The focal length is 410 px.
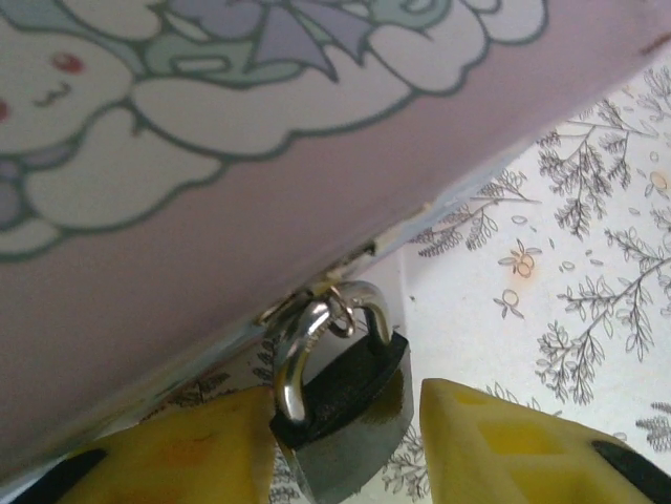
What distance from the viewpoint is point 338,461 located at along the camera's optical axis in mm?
82

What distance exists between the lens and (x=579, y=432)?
0.219 feet

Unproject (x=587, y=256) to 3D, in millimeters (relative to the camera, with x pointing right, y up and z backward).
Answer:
(91, -1, -148)

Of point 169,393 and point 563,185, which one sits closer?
point 169,393

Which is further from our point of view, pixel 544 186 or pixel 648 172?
pixel 648 172

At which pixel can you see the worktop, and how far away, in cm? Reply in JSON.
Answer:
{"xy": [588, 264], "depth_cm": 14.7}

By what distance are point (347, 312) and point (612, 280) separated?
12.0 centimetres

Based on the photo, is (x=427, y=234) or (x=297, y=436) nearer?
(x=297, y=436)

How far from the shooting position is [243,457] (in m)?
0.070

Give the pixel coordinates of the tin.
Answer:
(210,177)

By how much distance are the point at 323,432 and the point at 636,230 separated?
15.5 cm

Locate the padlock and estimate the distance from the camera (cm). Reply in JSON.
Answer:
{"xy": [351, 394], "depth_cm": 8.3}

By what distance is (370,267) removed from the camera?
0.389 feet

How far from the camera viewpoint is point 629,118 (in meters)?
0.190

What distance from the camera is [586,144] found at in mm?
173

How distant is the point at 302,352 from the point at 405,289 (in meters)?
0.054

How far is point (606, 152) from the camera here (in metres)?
0.175

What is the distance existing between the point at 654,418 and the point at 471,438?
0.347 ft

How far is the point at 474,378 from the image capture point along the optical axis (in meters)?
0.116

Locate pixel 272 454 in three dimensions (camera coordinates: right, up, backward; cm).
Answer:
(-1.5, -4.5, -9.2)
